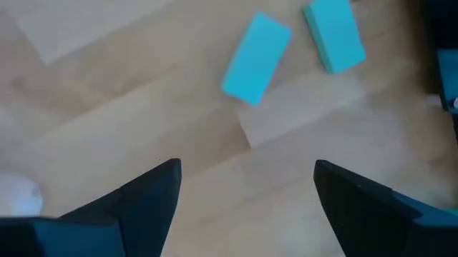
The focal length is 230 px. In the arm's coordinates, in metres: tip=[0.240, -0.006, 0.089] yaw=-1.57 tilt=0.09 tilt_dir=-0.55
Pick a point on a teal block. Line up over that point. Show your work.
Teal block: at (262, 46)
Spot straight below the gripper: (233, 114)
Error right in the picture: about 0.020 m
Error up in the picture: about 0.059 m
Picture right, in the arm's axes = (cos(yaw), sin(yaw)) = (cos(-1.57), sin(-1.57)) = (0.001, -1.000)
Picture up, in the arm's axes = (-sin(yaw), cos(yaw)) = (1.000, 0.001)
Move = error right * picture right + error up * picture up = 0.020 * (0.001, -1.000) + 0.059 * (1.000, 0.001) = (0.059, -0.020) m
New position = tip + move = (0.240, -0.006) + (0.059, -0.020) = (0.299, -0.026) m
Distance to move = sqrt(0.059^2 + (-0.020)^2) = 0.062 m
Lined up before the move (within 0.02 m)? 0.062 >= 0.02, so no
